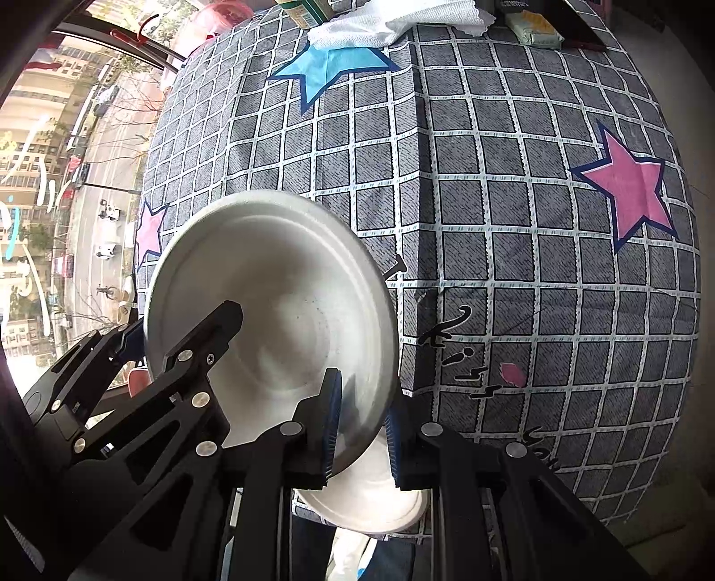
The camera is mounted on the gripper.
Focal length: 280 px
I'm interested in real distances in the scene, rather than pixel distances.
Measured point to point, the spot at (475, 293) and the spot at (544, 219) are 0.097 m apart.
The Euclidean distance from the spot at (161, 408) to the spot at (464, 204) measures 0.261 m.
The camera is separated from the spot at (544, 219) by 0.200 m.
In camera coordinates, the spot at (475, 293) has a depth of 0.233 m.
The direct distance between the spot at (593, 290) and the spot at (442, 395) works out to 0.179 m.
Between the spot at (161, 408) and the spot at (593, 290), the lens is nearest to the spot at (161, 408).
